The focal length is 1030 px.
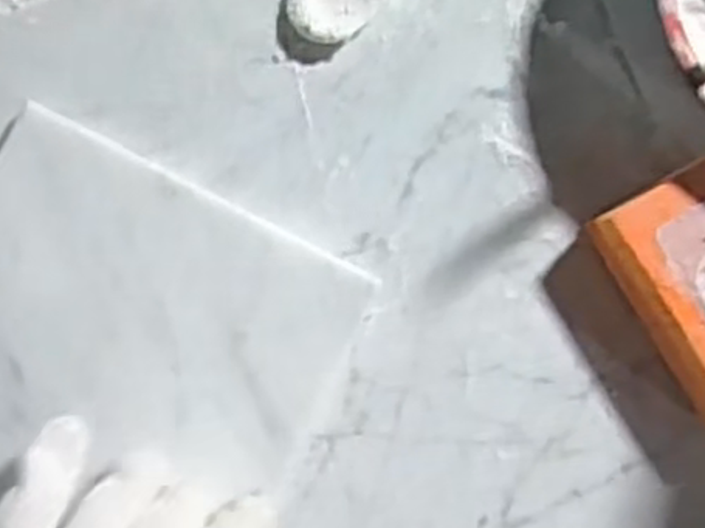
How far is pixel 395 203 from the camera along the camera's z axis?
0.41m

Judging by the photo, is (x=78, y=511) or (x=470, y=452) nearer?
(x=78, y=511)

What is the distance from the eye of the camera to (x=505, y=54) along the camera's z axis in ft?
1.39

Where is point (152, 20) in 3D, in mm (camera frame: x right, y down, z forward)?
(-79, -97, 403)

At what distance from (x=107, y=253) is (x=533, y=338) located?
0.17m

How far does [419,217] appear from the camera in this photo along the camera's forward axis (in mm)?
412

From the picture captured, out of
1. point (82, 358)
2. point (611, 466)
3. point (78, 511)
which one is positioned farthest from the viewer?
point (611, 466)

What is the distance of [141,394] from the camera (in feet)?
1.22

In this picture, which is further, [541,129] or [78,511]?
[541,129]

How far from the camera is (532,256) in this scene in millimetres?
416

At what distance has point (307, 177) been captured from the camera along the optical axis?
40.7cm

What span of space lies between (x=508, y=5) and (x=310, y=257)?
0.13 metres

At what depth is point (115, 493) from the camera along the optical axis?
0.34m

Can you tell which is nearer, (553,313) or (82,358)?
(82,358)

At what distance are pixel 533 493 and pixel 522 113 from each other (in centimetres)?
14.9

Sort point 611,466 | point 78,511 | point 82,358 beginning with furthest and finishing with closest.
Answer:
point 611,466
point 82,358
point 78,511

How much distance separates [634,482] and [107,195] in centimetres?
23.2

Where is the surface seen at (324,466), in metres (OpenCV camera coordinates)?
(-0.011, 0.077, 0.389)

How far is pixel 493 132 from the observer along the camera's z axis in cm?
42.2

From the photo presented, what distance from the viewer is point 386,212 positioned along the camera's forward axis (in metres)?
0.41

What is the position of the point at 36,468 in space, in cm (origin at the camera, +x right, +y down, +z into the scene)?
(-10.6, 6.9, 33.3)

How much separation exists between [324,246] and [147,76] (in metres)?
0.10

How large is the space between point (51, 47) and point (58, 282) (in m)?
0.10
